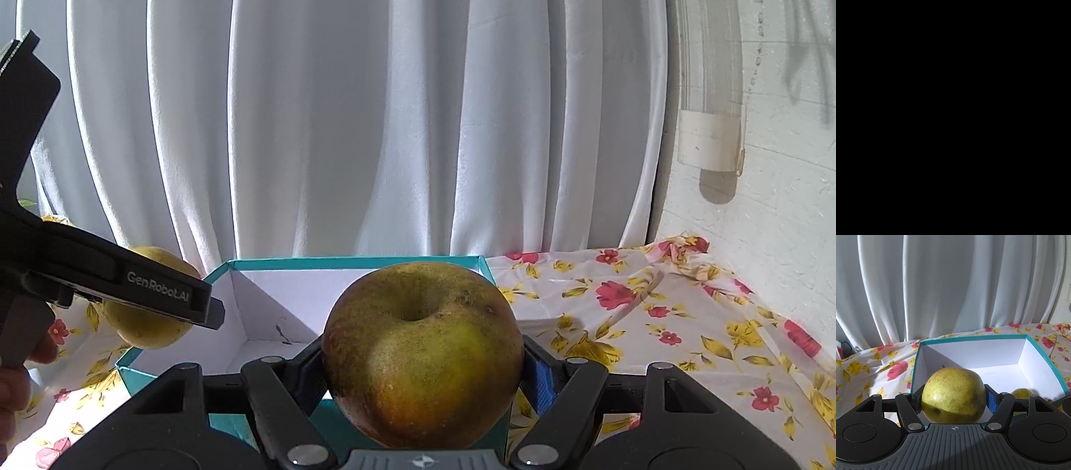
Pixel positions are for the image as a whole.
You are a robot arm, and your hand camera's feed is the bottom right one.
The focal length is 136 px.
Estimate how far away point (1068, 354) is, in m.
0.415
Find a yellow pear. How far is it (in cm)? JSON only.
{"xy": [953, 396], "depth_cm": 10.0}
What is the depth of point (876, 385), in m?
0.339
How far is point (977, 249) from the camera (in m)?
0.341
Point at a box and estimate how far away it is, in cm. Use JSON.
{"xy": [990, 350], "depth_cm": 35.2}
